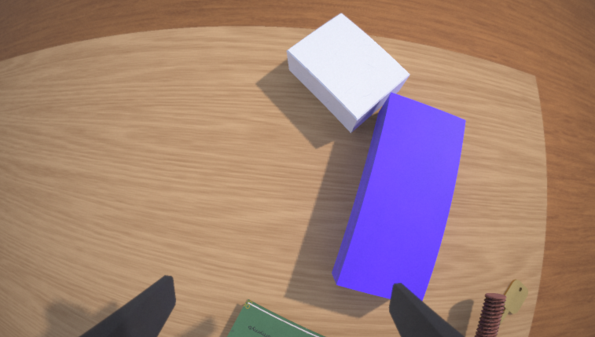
(1) How far off is the block at (402, 199) from whoever took this picture?
Solution: 0.18m
(2) For the log: distance between the block at (402, 199) and the key at (514, 298)?
Solution: 0.17m
(3) Give the depth of point (247, 331) relative to the camera.
Solution: 0.20m
